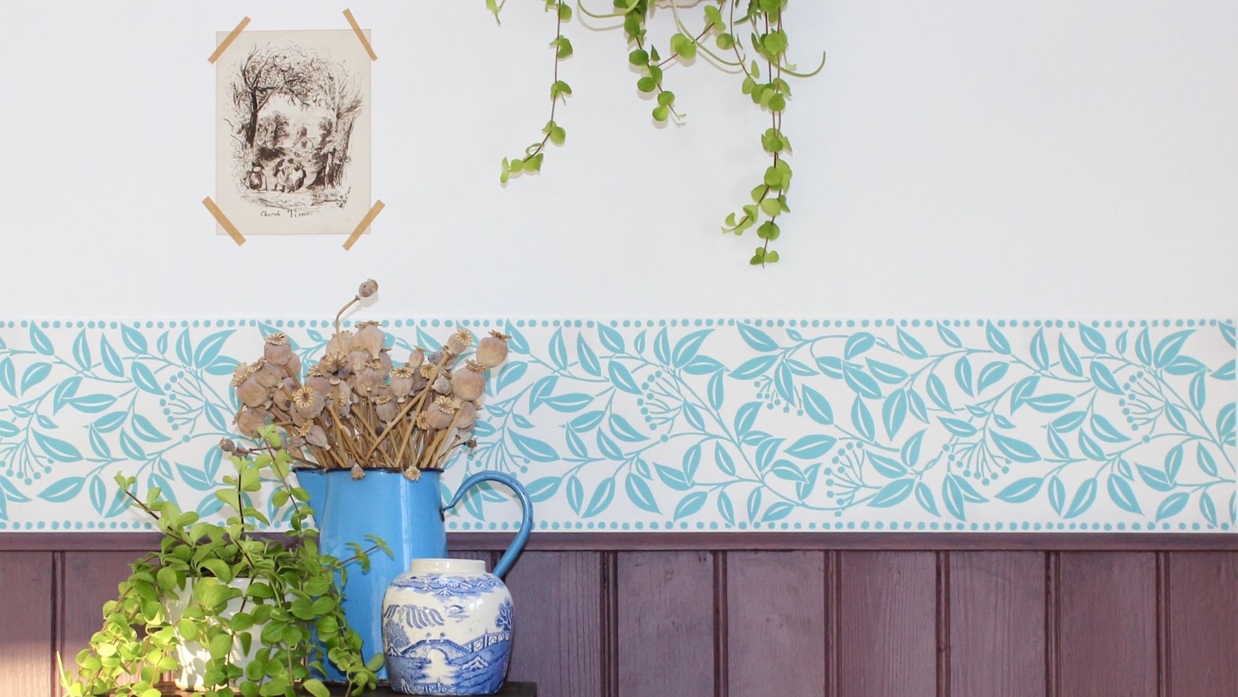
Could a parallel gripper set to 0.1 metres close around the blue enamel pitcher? Nope
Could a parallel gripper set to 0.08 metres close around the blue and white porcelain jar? Nope
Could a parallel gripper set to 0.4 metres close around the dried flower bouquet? Yep
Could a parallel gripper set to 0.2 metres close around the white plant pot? Yep
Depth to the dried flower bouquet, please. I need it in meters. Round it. 1.7
